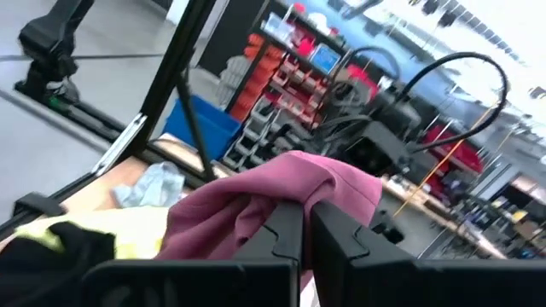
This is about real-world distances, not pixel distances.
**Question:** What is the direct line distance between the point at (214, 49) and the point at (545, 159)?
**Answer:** 544 cm

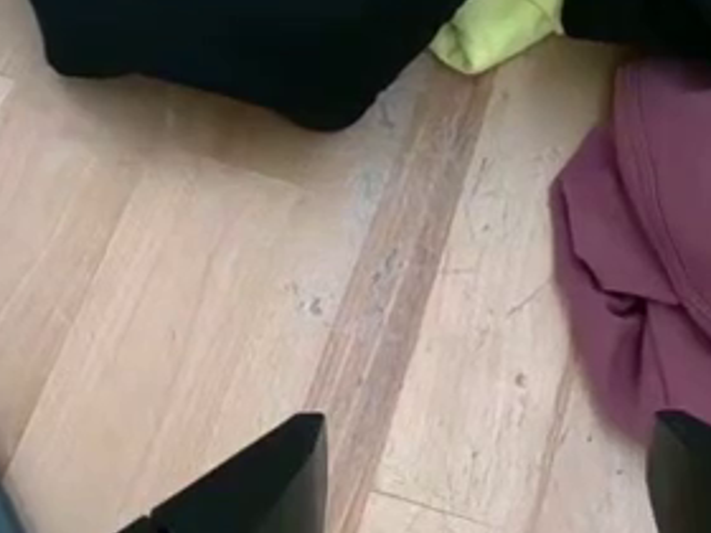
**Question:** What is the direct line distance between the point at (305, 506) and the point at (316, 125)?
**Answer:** 17 cm

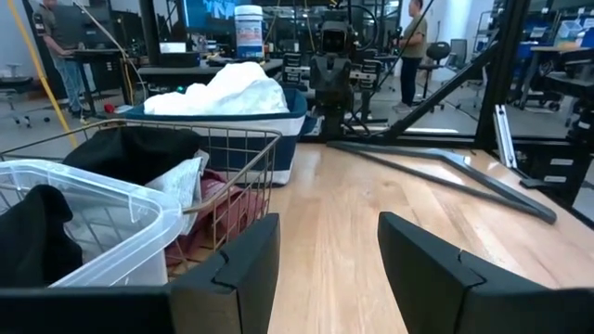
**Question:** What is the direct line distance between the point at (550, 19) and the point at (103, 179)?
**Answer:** 644 cm

